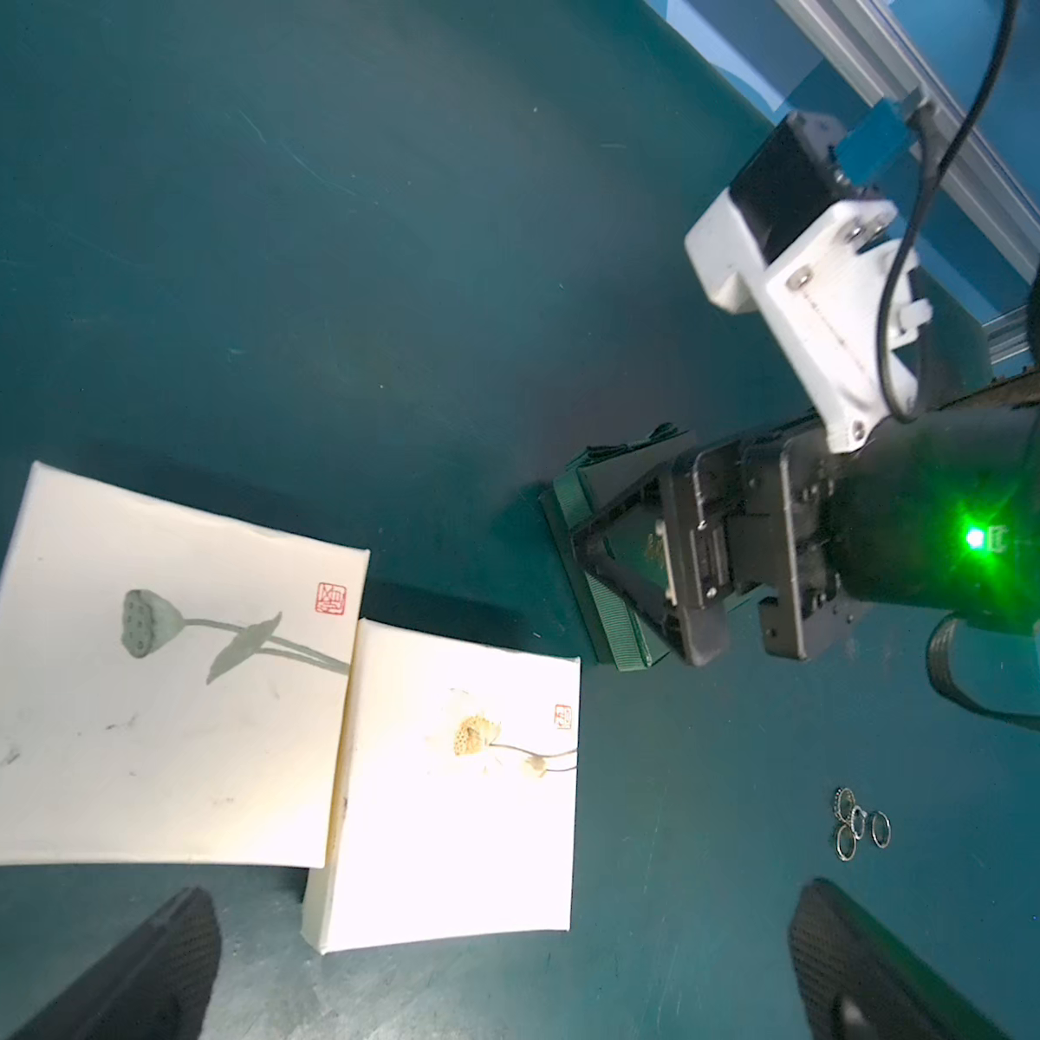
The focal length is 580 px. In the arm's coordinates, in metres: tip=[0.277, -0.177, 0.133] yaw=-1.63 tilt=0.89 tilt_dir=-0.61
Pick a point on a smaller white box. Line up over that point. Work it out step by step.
Smaller white box: at (458, 811)
Where the gripper would land: (344, 812)
Gap right in the picture ≈ 0.035 m
Gap up in the picture ≈ -0.003 m
Picture right, in the arm's axes = (cos(yaw), sin(yaw)) = (cos(-1.63), sin(-1.63)) = (-0.059, -0.998)
Picture up, in the arm's axes = (-sin(yaw), cos(yaw)) = (0.998, -0.059)
Move = gap right · picture right + gap up · picture up = 0.035 · (-0.059, -0.998) + (-0.003) · (0.998, -0.059) = (-0.005, -0.035) m
Goal = tip + move = (0.277, -0.177) + (-0.005, -0.035) = (0.272, -0.212) m
Distance to move = √((-0.005)² + (-0.035)²) = 0.035 m
Lined up to begin with (within 0.02 m)? 0.035 ≥ 0.02, so no
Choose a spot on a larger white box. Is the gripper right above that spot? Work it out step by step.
Larger white box: at (144, 666)
Where the gripper would land: (344, 812)
Gap right in the picture ≈ -0.053 m
Gap up in the picture ≈ 0.036 m
Picture right, in the arm's axes = (cos(yaw), sin(yaw)) = (cos(-1.63), sin(-1.63)) = (-0.059, -0.998)
Picture up, in the arm's axes = (-sin(yaw), cos(yaw)) = (0.998, -0.059)
Move = gap right · picture right + gap up · picture up = -0.053 · (-0.059, -0.998) + 0.036 · (0.998, -0.059) = (0.039, 0.051) m
Goal = tip + move = (0.277, -0.177) + (0.039, 0.051) = (0.316, -0.126) m
Distance to move = √(0.039² + 0.051²) = 0.064 m
Lined up (within 0.02 m)? 0.064 ≥ 0.02, so no
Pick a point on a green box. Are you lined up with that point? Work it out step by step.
Green box: at (610, 620)
Where the gripper would land: (344, 812)
Gap right in the picture ≈ 0.116 m
Gap up in the picture ≈ 0.061 m
Picture right, in the arm's axes = (cos(yaw), sin(yaw)) = (cos(-1.63), sin(-1.63)) = (-0.059, -0.998)
Picture up, in the arm's axes = (-sin(yaw), cos(yaw)) = (0.998, -0.059)
Move = gap right · picture right + gap up · picture up = 0.116 · (-0.059, -0.998) + 0.061 · (0.998, -0.059) = (0.054, -0.119) m
Goal = tip + move = (0.277, -0.177) + (0.054, -0.119) = (0.331, -0.296) m
Distance to move = √(0.054² + (-0.119)²) = 0.131 m
Lined up (within 0.02 m)? 0.131 ≥ 0.02, so no
